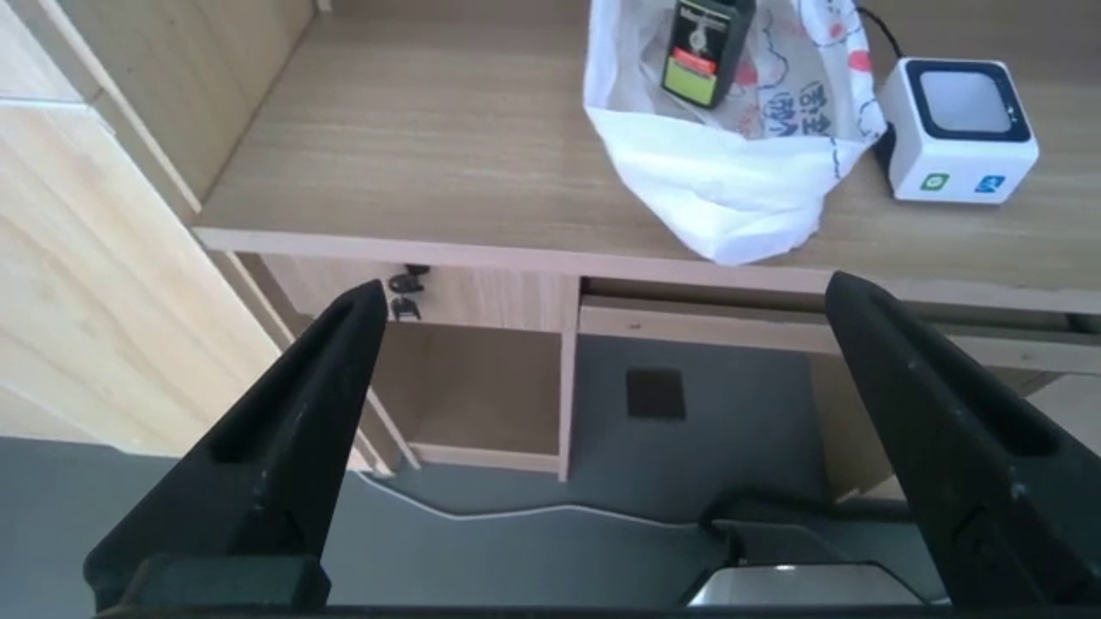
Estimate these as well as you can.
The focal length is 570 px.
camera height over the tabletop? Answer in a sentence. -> It's 34.8 centimeters up.
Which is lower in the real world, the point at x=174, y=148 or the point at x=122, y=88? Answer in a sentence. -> The point at x=174, y=148 is lower.
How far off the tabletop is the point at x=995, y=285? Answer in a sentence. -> Its height is 0.0 centimeters.
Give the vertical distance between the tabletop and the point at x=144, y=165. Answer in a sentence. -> Its height is 5.4 centimeters.
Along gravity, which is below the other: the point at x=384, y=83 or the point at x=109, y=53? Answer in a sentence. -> The point at x=384, y=83 is lower.
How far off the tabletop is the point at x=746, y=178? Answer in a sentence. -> It's 6.3 centimeters up.
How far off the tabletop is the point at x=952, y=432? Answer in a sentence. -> It's 26.8 centimeters up.
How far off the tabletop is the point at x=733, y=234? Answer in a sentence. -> It's 3.0 centimeters up.
